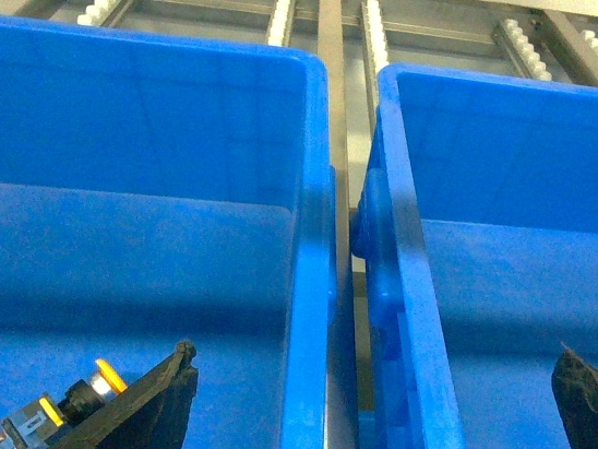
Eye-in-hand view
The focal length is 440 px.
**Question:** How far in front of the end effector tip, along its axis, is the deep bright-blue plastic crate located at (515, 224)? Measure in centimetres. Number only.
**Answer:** 36.2

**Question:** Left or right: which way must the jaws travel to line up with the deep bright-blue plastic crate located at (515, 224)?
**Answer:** right

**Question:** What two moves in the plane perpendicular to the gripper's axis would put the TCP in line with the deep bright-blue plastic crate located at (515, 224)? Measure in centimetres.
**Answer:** right by 18.0, then down by 12.3

